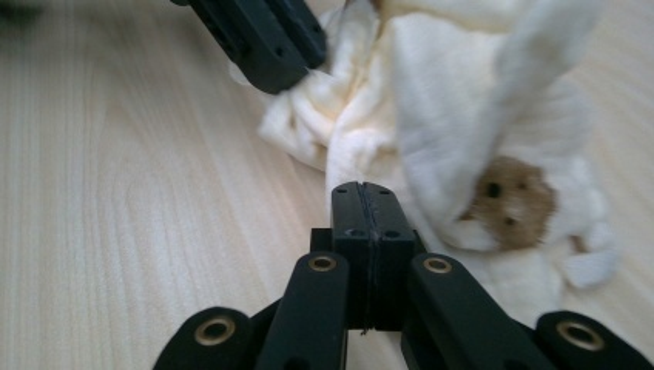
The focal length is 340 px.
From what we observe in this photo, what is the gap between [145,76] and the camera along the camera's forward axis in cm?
18.3

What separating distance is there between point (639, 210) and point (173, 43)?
238 millimetres

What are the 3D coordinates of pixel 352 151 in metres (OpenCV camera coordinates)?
(0.008, -0.010, 0.097)

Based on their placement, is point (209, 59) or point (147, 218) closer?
point (147, 218)

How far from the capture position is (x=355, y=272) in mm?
74

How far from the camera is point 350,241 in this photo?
0.239 feet

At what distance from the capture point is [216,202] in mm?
140

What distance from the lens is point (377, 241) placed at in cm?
7.3

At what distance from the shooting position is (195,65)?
0.184m

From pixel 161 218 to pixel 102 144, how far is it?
0.057m

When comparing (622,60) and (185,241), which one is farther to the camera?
(622,60)

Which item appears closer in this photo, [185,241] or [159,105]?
[185,241]

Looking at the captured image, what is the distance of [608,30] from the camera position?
0.176 metres

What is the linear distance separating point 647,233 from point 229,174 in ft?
0.538

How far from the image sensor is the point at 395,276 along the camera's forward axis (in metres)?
0.072

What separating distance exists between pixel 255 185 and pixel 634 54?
19.6 centimetres

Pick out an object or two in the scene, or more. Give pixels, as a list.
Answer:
- toy [463, 139]

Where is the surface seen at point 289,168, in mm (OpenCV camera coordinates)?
(-16, -7, 146)
